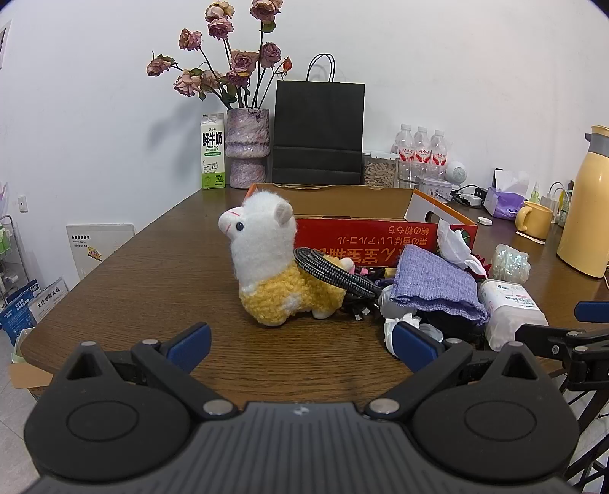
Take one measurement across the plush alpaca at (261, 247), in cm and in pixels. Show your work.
True size: about 10.9 cm
Endpoints: (236, 207), (302, 311)
Size in pixels = sqrt((302 - 236)^2 + (311 - 207)^2) = 123 px
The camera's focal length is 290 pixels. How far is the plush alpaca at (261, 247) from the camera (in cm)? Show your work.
Depth = focal length * true size / size in pixels = 290 * 10.9 / 123 = 25.7 cm
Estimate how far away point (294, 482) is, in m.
0.037
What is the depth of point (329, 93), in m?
0.705
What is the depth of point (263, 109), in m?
0.736
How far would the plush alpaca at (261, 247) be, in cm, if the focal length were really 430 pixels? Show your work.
Depth = focal length * true size / size in pixels = 430 * 10.9 / 123 = 38.1 cm
